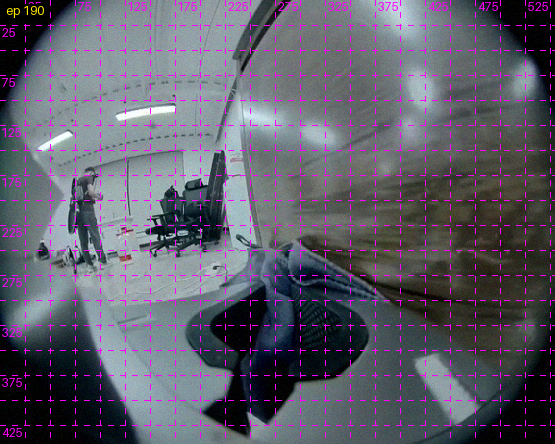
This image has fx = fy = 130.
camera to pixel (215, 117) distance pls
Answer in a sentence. Pixel (215, 117) has a depth from the camera of 231 centimetres.
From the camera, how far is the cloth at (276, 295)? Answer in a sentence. The depth of the cloth at (276, 295) is 10 centimetres.
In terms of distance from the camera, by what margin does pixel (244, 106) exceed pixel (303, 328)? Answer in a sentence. The additional distance from the camera to pixel (244, 106), beyond pixel (303, 328), is 5 centimetres.
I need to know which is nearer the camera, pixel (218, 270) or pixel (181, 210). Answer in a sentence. In the depth comparison of pixel (218, 270) and pixel (181, 210), the closer one is pixel (218, 270).
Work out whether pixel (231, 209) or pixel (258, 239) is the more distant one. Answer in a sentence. Looking at pixel (231, 209) and pixel (258, 239), the one further back is pixel (231, 209).
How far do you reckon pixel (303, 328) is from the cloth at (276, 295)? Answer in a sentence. Pixel (303, 328) and the cloth at (276, 295) sit about 3 centimetres from each other.
